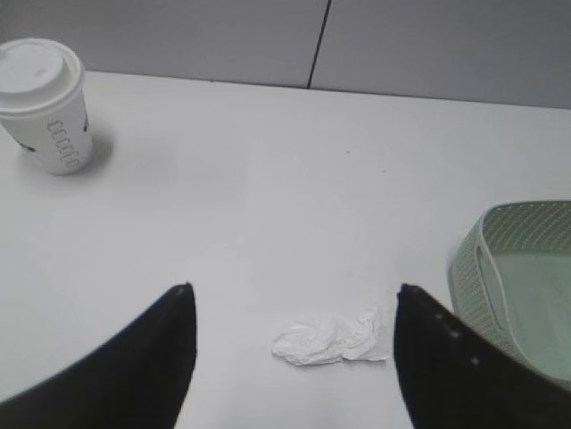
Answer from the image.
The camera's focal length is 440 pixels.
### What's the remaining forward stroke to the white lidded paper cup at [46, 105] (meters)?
0.266 m

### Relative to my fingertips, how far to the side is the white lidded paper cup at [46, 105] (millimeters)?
Left: 202 mm

